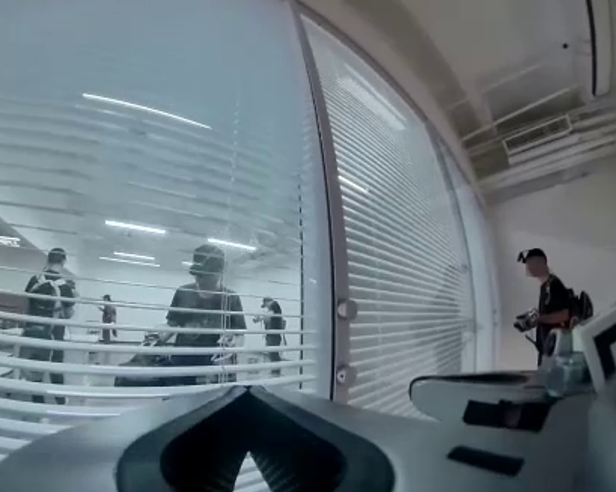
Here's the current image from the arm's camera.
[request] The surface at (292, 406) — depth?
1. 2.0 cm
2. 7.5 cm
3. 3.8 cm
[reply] 2
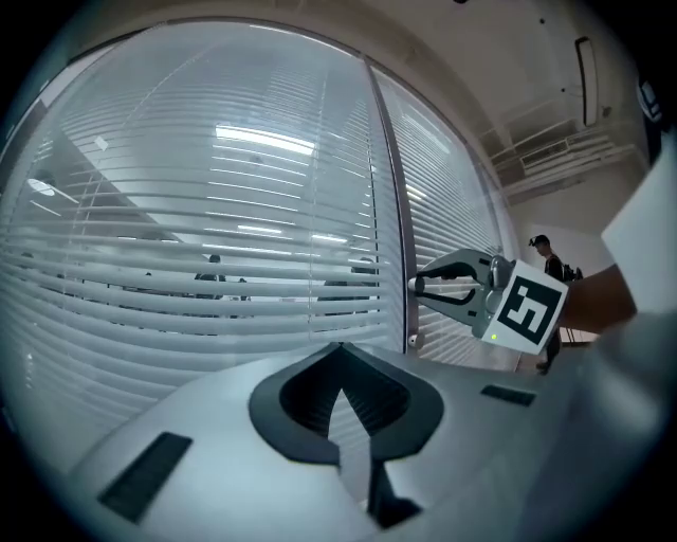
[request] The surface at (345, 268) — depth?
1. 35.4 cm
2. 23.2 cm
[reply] 2
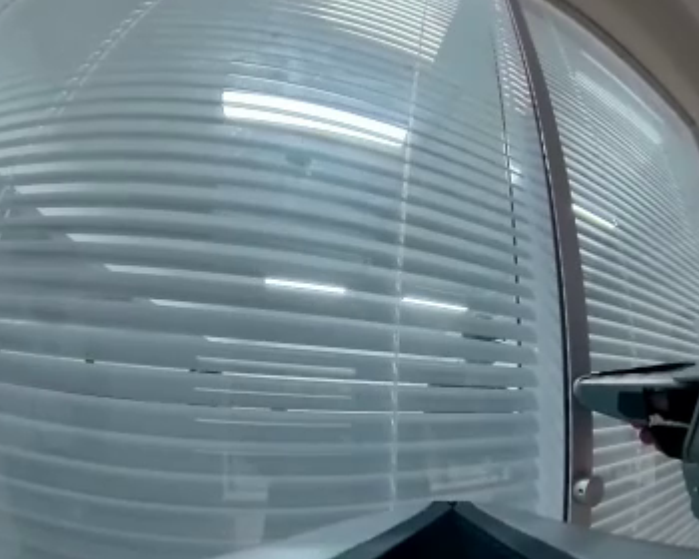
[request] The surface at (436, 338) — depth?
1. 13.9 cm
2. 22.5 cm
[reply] 2
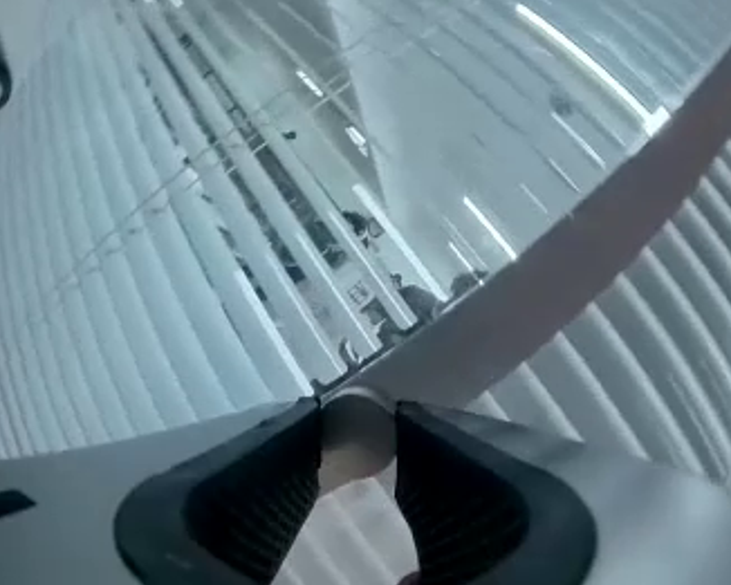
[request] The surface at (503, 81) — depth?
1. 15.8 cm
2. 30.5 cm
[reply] 1
